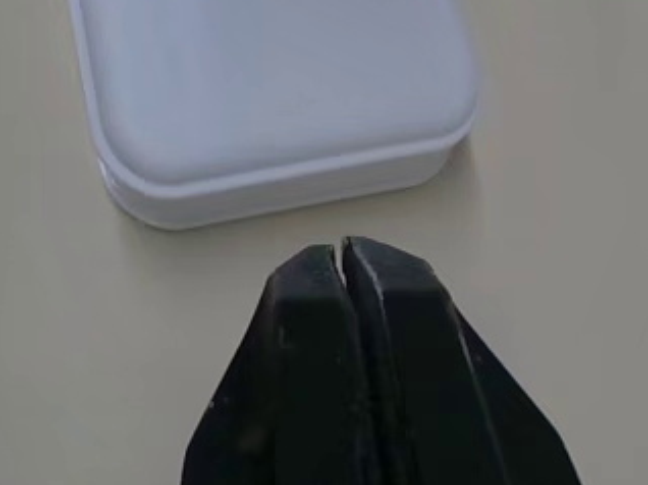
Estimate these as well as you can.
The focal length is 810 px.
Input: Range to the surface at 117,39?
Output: 17.0 centimetres.
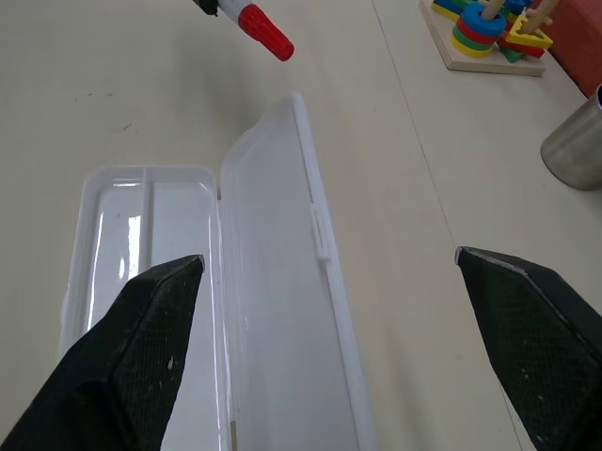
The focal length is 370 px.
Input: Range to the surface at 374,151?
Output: 36.8 centimetres.
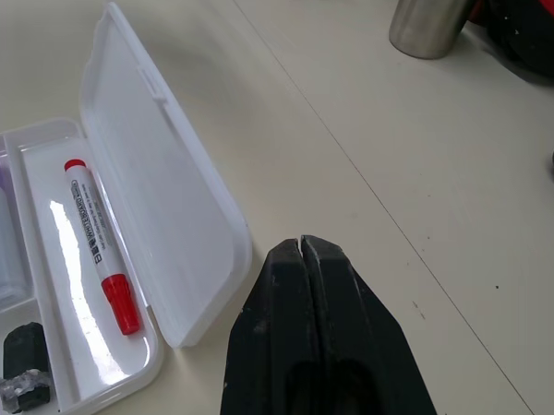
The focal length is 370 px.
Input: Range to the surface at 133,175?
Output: 23.2 centimetres.
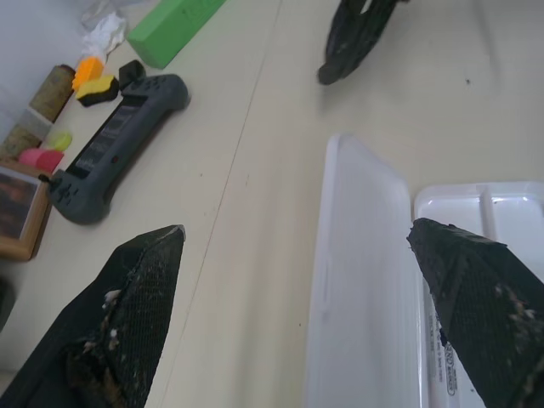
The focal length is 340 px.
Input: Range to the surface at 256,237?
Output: 33.7 centimetres.
